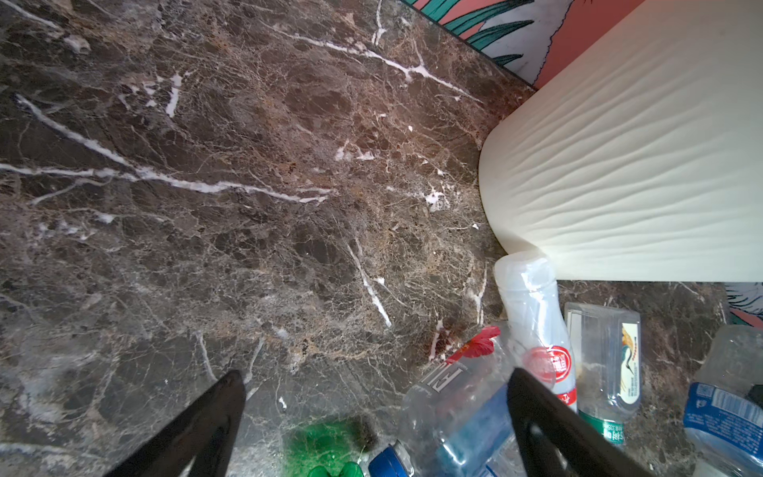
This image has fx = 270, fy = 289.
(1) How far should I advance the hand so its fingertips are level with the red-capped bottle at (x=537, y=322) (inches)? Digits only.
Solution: 5.4
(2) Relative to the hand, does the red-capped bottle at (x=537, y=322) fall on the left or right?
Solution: right
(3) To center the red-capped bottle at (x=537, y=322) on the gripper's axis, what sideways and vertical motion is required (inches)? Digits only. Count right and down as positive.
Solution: [6.4, 4.2]
